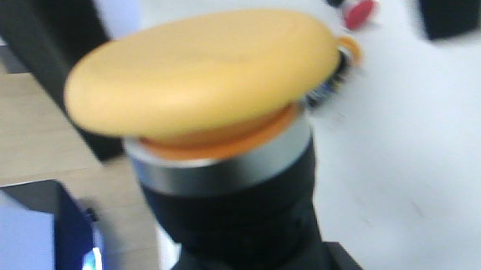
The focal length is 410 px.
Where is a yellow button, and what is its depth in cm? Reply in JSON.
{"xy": [212, 71], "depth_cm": 6.8}
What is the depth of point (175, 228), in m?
0.08
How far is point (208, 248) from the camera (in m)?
0.08
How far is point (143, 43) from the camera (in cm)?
8.5
